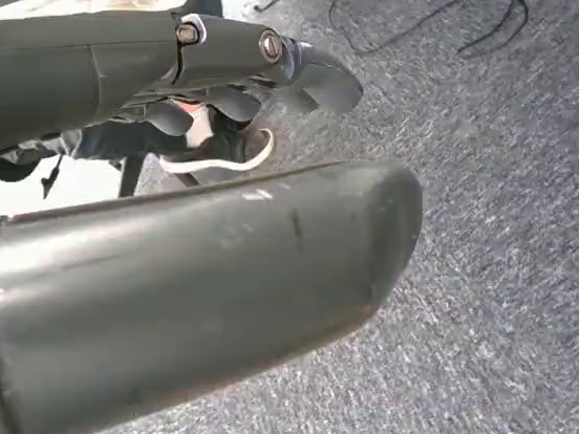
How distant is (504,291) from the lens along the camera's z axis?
54.7 cm

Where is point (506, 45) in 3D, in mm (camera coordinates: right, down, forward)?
(323, -259, 702)

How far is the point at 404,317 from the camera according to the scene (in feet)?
1.96

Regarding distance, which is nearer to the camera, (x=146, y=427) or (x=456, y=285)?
(x=456, y=285)

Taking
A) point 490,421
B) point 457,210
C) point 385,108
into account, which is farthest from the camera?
point 385,108

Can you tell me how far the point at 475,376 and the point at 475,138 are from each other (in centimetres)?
32.3

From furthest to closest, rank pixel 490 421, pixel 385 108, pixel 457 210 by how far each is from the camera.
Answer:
pixel 385 108, pixel 457 210, pixel 490 421

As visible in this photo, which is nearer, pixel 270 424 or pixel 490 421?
pixel 490 421

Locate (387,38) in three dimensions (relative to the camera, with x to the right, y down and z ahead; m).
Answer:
(0.183, -0.339, 0.863)

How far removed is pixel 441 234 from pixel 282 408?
1.053 ft

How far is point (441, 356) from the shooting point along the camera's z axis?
55.1 centimetres

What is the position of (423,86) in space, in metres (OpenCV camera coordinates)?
(0.217, -0.216, 0.759)

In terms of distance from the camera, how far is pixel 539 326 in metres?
0.51

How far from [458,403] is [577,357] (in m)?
0.12

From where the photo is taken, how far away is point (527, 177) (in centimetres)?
59.4

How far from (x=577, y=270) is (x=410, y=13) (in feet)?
1.85

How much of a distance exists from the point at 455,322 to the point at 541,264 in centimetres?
11.5

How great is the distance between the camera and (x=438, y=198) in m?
0.65

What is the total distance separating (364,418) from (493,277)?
0.756 feet

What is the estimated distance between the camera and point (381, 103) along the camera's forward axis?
2.609 feet

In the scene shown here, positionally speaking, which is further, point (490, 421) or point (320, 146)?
point (320, 146)

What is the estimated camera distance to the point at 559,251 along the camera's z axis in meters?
0.54

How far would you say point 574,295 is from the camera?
50.8 centimetres
